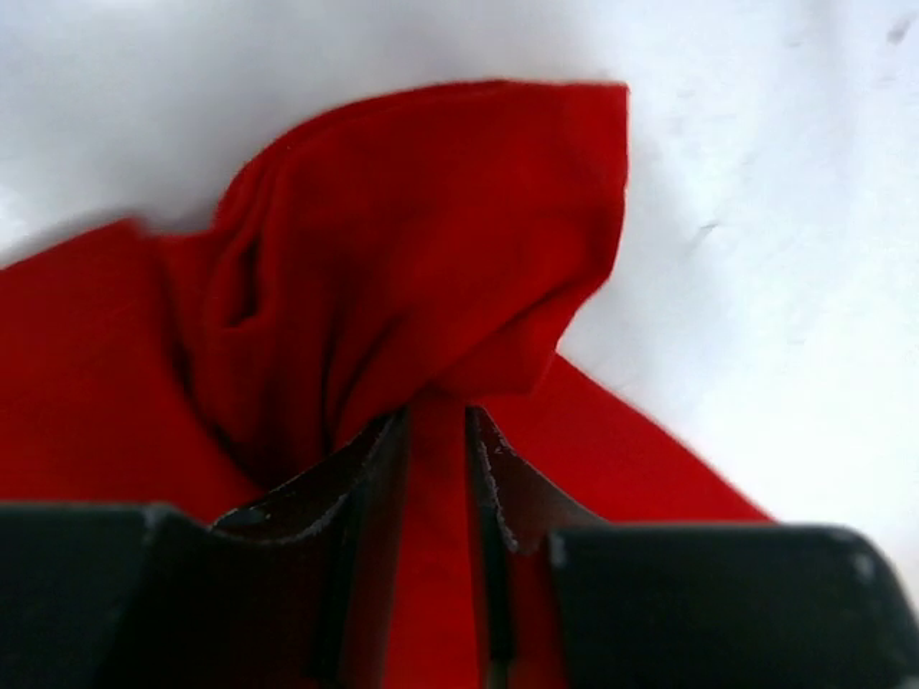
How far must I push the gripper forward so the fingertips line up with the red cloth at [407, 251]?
approximately 2.2 centimeters
